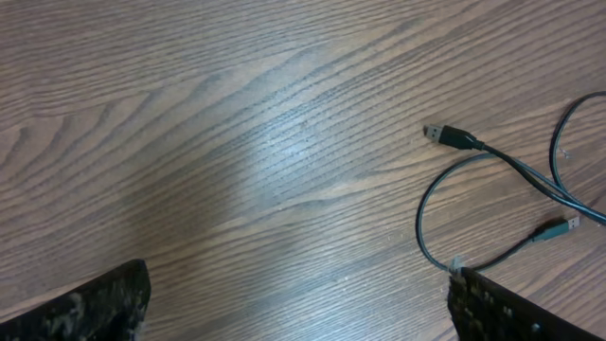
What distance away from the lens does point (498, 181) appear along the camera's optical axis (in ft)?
0.995

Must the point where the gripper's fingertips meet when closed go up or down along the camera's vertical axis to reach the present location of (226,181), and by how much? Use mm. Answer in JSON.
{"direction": "up", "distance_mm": 25}

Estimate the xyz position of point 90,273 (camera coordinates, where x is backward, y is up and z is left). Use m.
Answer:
(-0.237, -0.080, 0.166)

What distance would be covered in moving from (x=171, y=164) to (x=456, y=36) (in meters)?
0.283

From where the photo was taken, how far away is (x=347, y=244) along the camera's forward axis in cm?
27.6

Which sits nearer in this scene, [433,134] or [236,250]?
[236,250]

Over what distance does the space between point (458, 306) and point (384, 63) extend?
0.234 meters

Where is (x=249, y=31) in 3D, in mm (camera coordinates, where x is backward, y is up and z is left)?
(-255, 116, 46)

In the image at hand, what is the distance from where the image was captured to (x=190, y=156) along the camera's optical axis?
0.817 feet

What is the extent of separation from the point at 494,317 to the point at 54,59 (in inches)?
12.04

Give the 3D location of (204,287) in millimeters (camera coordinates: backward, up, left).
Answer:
(-254, -96, 83)

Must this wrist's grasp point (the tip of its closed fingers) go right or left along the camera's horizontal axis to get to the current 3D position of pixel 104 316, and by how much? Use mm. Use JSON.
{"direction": "left", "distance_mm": 48}

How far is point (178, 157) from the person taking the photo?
0.247 meters

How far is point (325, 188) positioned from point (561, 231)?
0.256 m

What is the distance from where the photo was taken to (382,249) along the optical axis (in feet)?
0.925

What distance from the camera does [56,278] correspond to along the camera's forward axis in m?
0.233

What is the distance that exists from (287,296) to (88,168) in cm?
19.1

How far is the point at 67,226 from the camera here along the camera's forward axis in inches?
9.20

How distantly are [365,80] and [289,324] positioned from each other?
0.226 m

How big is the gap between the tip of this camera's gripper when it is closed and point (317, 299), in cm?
19.5

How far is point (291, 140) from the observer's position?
0.866 feet

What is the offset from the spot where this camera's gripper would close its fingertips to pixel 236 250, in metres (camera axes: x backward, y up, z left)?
(-0.162, -0.033, 0.056)

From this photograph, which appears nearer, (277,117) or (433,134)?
(277,117)

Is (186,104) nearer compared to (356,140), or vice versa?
(186,104)

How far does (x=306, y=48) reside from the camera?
0.867ft
